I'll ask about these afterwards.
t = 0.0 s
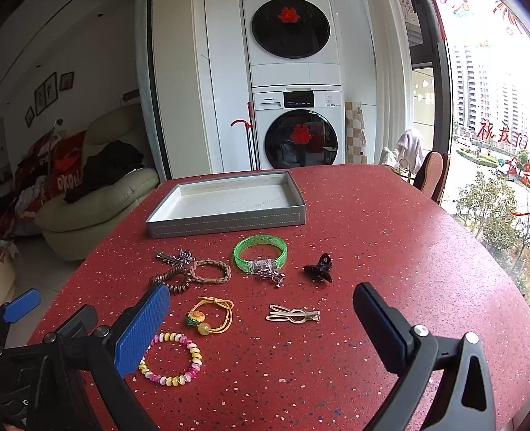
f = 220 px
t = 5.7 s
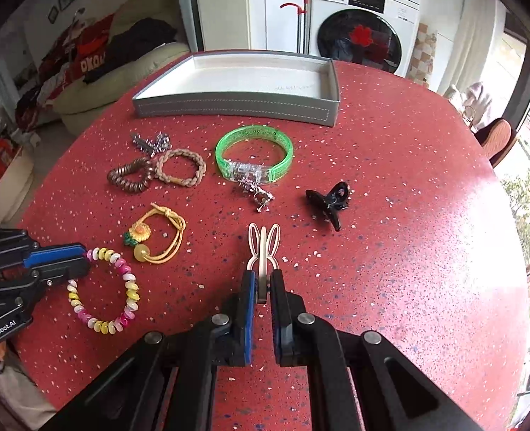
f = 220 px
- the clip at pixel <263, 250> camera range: 5.4 inches
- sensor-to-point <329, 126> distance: 9.4 inches
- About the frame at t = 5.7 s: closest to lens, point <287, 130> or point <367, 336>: point <367, 336>
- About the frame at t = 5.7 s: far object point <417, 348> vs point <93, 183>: point <93, 183>
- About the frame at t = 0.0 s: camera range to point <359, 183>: 20.6 inches
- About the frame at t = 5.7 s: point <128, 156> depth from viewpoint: 8.8 inches
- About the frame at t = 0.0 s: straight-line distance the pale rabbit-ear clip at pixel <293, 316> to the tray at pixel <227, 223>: 7.9 inches
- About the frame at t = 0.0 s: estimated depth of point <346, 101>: 51.0 inches
